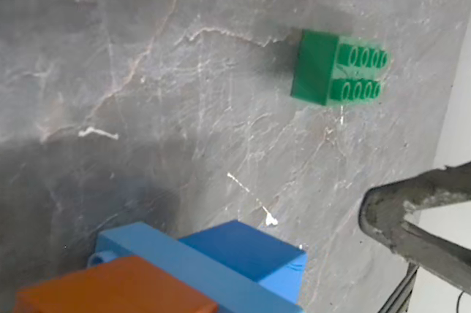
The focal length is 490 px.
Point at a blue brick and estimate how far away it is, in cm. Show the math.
Position in the image: (233, 243)
Endpoints: (209, 229), (302, 279)
Size in the image = sqrt((302 - 209)**2 + (279 - 229)**2) = 106 px
Physical size ~ 3.6 cm
Distance = focal length * physical size / size in the image = 490 * 3.6 / 106 = 16.6 cm
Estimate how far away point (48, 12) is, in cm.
12.1
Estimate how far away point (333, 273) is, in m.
0.367
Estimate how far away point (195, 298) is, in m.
0.124
